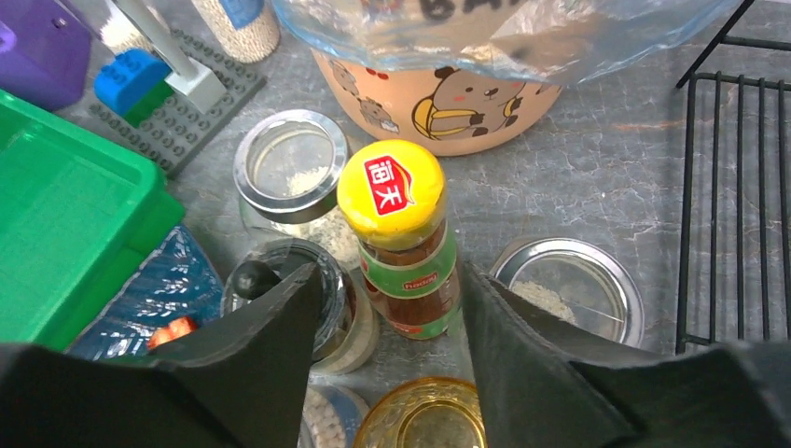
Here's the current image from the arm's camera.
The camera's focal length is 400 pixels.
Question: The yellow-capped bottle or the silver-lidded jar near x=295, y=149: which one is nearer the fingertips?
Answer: The yellow-capped bottle.

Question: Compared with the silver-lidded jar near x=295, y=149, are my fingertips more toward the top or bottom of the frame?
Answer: Bottom.

